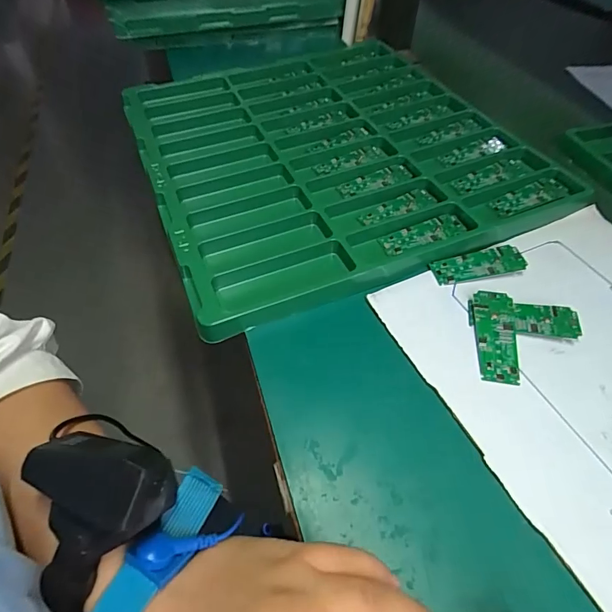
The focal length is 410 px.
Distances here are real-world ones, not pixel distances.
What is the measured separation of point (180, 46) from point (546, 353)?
0.661 metres

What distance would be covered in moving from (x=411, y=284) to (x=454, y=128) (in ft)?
0.760

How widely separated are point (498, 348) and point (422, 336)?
5.1 centimetres

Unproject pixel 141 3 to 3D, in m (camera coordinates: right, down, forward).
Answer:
(-0.231, -0.426, 0.565)

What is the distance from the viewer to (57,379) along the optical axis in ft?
0.895

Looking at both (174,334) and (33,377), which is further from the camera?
(174,334)

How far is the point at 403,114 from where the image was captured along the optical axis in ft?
1.579

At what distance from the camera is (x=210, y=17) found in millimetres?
594

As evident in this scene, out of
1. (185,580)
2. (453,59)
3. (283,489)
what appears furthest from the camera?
(453,59)

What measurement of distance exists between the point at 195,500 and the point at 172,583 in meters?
0.034

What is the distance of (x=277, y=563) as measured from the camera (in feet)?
0.655

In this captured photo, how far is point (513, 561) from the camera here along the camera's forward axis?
231 millimetres

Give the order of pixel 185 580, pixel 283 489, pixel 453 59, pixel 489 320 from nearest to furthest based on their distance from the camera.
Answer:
1. pixel 185 580
2. pixel 283 489
3. pixel 489 320
4. pixel 453 59

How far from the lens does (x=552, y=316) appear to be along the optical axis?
308 millimetres

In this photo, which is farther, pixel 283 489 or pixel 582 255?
pixel 582 255

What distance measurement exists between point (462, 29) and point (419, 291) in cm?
51.0

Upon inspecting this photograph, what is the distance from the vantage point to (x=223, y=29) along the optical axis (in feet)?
2.007

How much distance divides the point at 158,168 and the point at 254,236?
0.451 feet

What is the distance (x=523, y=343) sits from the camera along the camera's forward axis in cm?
30.1

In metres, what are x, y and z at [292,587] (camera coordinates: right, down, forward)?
(-0.006, 0.126, 0.189)

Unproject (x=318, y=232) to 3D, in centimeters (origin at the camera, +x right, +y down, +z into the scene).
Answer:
(1.1, -6.8, 38.0)

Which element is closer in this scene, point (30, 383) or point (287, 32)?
point (30, 383)

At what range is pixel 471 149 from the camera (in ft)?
1.437
